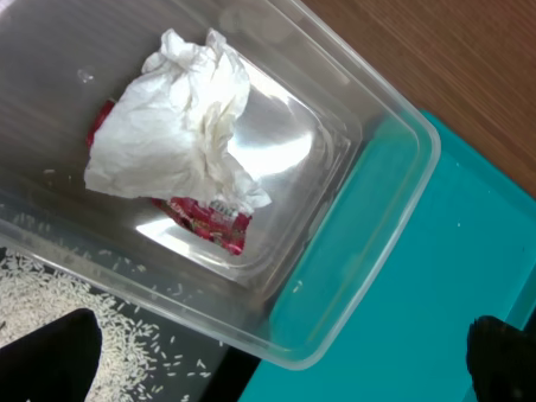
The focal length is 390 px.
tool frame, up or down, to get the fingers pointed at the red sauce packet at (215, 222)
Down.
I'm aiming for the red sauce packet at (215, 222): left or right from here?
Left.
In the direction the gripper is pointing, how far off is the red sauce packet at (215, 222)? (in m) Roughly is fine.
0.17 meters.
